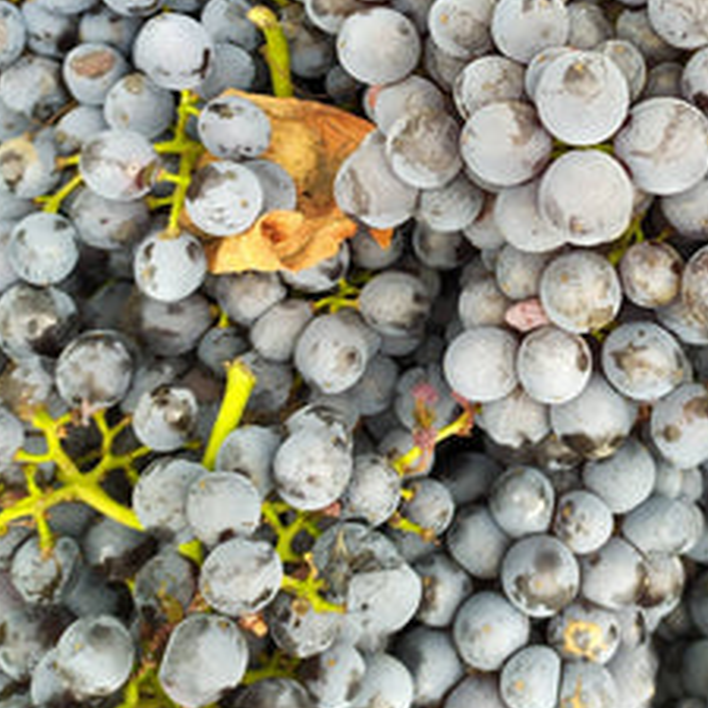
Find the depth of the grape stem @ (228, 410).
=> Its depth is about 8.5 inches.
Find the depth of the yellow stem @ (275, 51).
=> Its depth is about 9.3 inches.
Find the depth of the withered leaf.
=> Its depth is about 9.2 inches.
Find the depth of the point at (287, 165).
=> Its depth is about 9.1 inches.
Find the depth of the point at (665, 215).
=> Its depth is about 8.5 inches.
Find the depth of the point at (118, 95).
=> Its depth is about 9.0 inches.
How far does the withered leaf @ (313, 177) sit from the grape stem @ (228, 410)?
=> Just about 1.6 inches.
